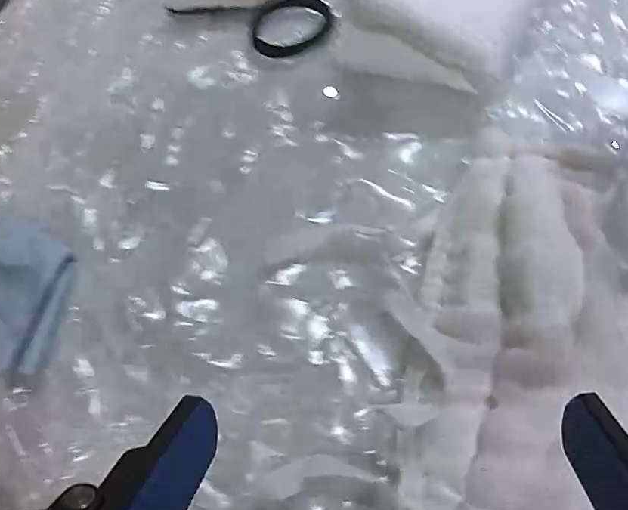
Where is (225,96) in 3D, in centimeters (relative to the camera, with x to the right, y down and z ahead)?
(-4.3, -7.4, 20.7)

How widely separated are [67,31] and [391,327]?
29.4cm

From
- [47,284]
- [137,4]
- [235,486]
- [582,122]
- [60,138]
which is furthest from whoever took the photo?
[137,4]

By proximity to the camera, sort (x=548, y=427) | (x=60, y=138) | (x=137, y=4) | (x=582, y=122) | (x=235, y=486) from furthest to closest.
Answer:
1. (x=137, y=4)
2. (x=60, y=138)
3. (x=582, y=122)
4. (x=235, y=486)
5. (x=548, y=427)

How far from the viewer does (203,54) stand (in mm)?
222

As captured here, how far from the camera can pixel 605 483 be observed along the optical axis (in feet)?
0.237

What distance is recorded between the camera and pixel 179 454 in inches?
3.58

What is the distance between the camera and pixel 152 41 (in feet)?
0.775

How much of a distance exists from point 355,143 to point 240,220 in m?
0.055

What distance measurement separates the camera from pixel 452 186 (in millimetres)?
169

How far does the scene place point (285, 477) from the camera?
0.145m

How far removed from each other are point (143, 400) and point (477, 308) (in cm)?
12.7

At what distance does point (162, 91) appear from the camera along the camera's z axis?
0.717ft

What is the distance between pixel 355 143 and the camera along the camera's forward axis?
0.605ft

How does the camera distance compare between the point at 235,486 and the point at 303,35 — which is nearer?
the point at 235,486

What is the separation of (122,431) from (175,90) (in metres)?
0.159

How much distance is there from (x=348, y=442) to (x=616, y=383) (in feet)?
0.300

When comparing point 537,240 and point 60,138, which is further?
point 60,138

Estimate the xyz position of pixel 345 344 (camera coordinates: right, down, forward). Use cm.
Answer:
(1.1, 3.1, 15.7)

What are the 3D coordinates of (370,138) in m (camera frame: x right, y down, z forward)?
(0.022, -0.047, 0.184)

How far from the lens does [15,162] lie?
22.8 cm

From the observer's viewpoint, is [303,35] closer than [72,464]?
No

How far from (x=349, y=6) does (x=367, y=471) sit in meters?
0.172
